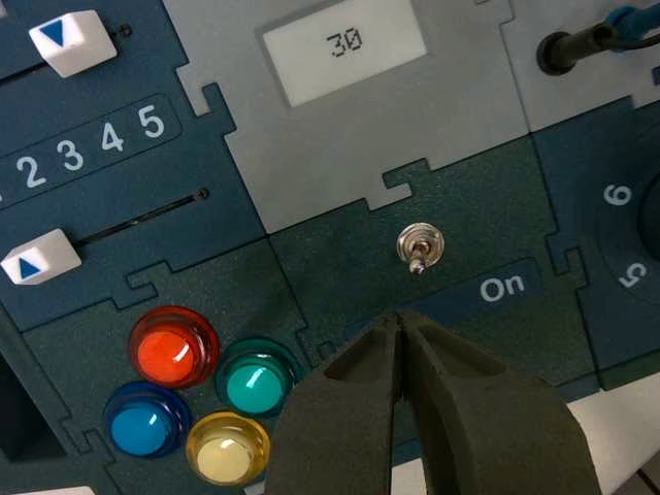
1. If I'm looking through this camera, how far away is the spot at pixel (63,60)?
0.137 m or so.
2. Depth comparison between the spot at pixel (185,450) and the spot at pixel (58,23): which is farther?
The spot at pixel (185,450) is further away.
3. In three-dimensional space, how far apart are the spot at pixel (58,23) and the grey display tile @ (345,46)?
0.083 m
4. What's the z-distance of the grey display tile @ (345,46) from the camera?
Looks like 0.146 m.
